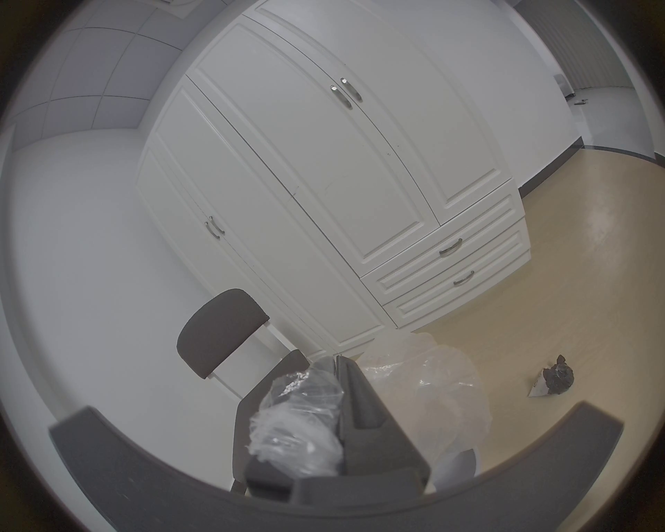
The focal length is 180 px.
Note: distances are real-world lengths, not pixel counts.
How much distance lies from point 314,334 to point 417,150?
98.8 centimetres

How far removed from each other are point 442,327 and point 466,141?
81.4cm

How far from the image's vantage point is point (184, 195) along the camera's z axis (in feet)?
2.311

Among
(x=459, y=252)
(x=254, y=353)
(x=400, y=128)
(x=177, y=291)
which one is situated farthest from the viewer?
(x=254, y=353)

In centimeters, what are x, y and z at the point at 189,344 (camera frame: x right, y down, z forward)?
(-54.3, 29.4, 53.9)

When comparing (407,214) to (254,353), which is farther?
(254,353)

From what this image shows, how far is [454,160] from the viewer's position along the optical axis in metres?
0.516

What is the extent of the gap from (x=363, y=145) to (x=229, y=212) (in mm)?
623

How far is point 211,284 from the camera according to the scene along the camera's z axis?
928 millimetres

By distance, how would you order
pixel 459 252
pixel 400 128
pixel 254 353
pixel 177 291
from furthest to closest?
pixel 254 353, pixel 177 291, pixel 459 252, pixel 400 128

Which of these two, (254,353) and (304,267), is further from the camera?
(254,353)

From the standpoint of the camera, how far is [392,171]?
575mm

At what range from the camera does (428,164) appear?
21.30 inches

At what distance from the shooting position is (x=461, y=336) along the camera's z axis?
0.663 m

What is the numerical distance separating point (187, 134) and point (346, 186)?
0.791m

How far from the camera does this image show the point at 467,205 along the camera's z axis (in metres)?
0.574

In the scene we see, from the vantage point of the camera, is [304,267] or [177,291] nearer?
[304,267]

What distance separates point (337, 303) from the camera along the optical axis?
2.806 ft

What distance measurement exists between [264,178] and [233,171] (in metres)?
0.149

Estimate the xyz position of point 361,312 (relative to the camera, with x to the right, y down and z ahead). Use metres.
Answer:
(0.143, 0.225, 0.861)

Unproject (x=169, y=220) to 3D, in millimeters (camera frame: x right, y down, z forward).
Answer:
(-926, -261, 780)

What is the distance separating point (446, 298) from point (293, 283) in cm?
73.8

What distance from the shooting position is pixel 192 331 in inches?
21.67
